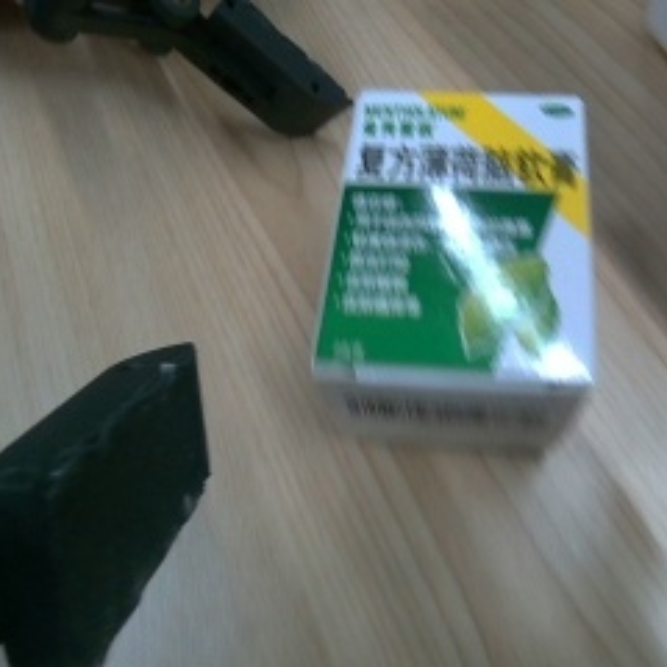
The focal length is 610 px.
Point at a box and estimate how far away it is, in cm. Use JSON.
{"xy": [451, 362], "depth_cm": 11.4}
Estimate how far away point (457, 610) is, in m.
0.124
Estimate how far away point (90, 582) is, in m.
0.061
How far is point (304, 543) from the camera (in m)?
0.131
